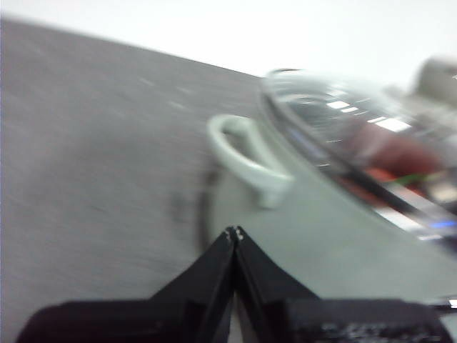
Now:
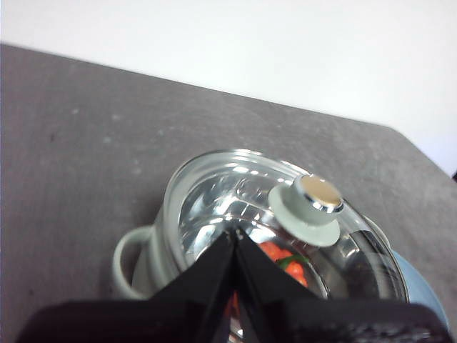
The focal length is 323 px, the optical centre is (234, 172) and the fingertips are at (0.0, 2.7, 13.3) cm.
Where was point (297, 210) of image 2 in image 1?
[434, 92]
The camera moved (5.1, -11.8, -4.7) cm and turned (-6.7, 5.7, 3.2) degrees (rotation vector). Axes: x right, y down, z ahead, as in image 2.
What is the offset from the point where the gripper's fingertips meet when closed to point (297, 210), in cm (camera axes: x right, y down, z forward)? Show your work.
Match in image 1: (434, 92)
Lens distortion: small
With the camera's turn undone = (434, 92) rotated by (6.7, -5.7, -3.2) degrees = (393, 46)
Parallax in y = 46 - 210 = -164 px
Pixels from centre = 46 - 172 = -126 px
Depth = (focal length * move down - pixels from centre * move ahead) / parallax = (323 * (-11.8) - (-126) * (-4.7)) / (-164) = (-3811.4 - 592.2) / (-164) = -4403.6 / (-164) = 26.9 cm
Right of the camera = (x - centre x) * depth / focal length = (297 - 234) * 26.9 / 323 = 5.2 cm
Down from the camera = (y - centre y) * depth / focal length = (210 - 172) * 26.9 / 323 = 3.2 cm
From the fingertips = (right, down, depth) - fingertips = (5.2, 3.2, 26.9) - (0.0, 2.7, 13.3) = (5.2, 0.5, 13.6) cm
Would closing now pinch that exact spot? no
